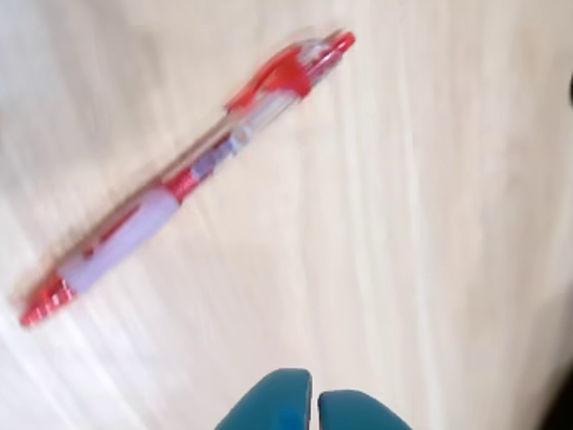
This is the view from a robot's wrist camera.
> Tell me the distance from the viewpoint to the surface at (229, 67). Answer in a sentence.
The surface at (229, 67) appears at a camera distance of 20.0 cm.
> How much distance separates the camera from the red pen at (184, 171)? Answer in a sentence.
The camera is separated from the red pen at (184, 171) by 19.2 cm.
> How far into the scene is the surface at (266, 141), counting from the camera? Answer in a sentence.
The distance between the lens and the surface at (266, 141) is 21.7 cm.
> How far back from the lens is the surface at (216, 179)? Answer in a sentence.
The surface at (216, 179) lies at roughly 20.6 cm from the camera.
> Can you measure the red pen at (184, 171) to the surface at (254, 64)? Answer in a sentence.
The 3D distance between the red pen at (184, 171) and the surface at (254, 64) comes to 4.7 cm.
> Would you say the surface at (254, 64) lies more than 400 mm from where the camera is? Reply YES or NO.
NO
